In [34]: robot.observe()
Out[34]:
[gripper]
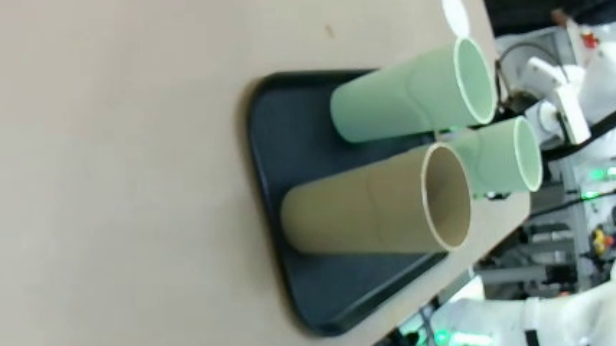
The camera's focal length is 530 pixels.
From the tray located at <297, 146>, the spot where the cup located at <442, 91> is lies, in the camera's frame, 5 in to the right, 2 in up and 2 in back.
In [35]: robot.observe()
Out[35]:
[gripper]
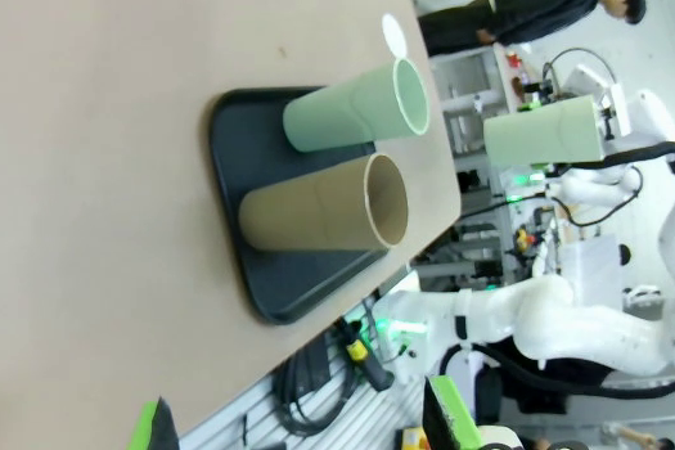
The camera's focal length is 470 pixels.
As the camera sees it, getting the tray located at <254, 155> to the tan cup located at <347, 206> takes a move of 3 in to the right, 2 in down and 5 in back.
